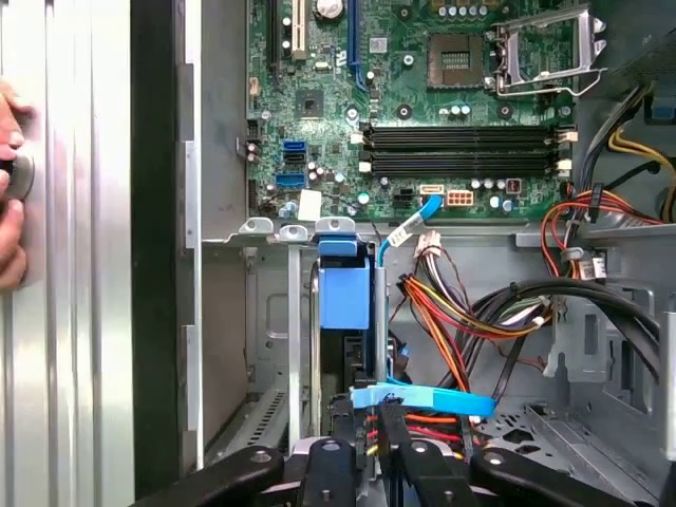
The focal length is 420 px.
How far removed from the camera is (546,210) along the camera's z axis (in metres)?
0.31

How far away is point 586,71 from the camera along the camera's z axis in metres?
0.29

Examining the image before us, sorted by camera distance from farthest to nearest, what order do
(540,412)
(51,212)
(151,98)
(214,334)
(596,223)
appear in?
(51,212)
(540,412)
(596,223)
(214,334)
(151,98)

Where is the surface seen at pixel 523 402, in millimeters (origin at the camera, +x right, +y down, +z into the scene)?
(148, 115, 330)

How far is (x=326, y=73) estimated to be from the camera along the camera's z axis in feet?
1.06

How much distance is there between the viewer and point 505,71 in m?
0.31

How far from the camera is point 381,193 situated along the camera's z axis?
32.0 cm

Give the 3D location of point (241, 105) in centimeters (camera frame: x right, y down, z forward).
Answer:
(-7.3, -11.6, 31.5)

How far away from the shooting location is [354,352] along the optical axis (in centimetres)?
18.7

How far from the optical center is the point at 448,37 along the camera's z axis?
1.033 feet

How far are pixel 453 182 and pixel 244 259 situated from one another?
174mm

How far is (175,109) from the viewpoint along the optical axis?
17.0 cm

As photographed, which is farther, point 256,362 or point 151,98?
point 256,362

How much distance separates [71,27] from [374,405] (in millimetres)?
395

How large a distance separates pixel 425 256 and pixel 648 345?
0.15m

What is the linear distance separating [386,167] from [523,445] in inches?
8.45

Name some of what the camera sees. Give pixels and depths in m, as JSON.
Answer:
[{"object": "ribbed metal table", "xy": [63, 350], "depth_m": 0.355}, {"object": "green motherboard", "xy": [423, 95], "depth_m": 0.318}]

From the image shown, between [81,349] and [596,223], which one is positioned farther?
[81,349]
